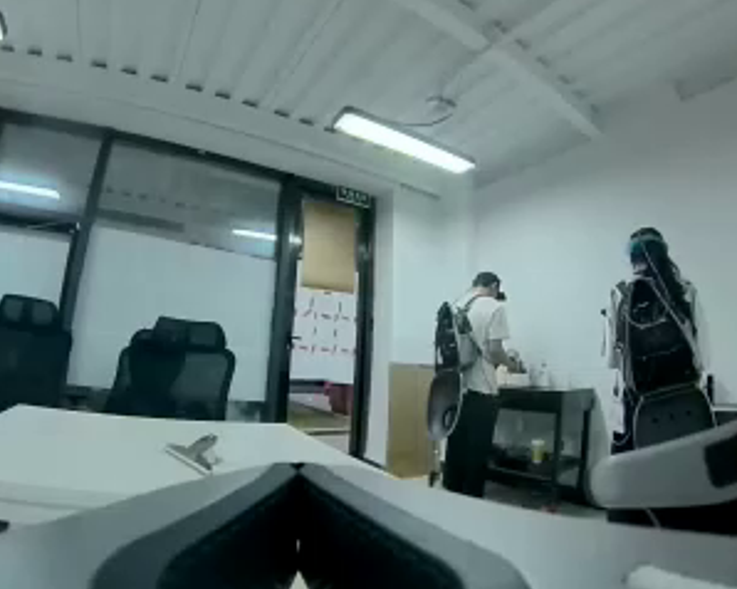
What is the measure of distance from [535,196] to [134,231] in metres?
3.348

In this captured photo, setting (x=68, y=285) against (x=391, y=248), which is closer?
(x=68, y=285)

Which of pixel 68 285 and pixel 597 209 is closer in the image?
pixel 68 285

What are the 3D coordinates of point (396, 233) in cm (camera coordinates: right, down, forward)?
(27.1, -56.2, 347.4)

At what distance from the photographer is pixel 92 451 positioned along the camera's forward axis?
536 mm

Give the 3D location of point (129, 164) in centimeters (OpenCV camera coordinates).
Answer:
(-185.7, -104.2, 245.9)

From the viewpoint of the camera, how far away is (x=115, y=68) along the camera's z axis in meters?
2.041

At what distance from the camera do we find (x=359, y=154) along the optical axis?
326.1 centimetres

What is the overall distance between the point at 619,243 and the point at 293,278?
257.0 cm

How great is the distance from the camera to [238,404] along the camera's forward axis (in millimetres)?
2754

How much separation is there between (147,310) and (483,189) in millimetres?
3258

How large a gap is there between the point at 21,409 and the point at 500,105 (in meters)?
3.210

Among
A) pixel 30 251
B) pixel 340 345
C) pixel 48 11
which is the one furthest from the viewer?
pixel 340 345

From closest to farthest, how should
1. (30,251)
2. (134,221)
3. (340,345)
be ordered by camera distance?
(30,251) → (134,221) → (340,345)

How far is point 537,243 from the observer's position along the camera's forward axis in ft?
10.283

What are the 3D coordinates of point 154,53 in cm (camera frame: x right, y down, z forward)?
(-139.5, -166.7, 198.2)

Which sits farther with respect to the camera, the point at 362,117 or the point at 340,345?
the point at 340,345

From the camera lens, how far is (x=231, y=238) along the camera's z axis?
2903 millimetres

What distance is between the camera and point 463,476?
7.746 feet

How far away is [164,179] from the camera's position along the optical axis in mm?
2622

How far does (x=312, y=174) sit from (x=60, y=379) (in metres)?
2.651

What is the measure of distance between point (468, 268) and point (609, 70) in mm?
2023

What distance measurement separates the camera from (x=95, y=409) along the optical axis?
2.112 m
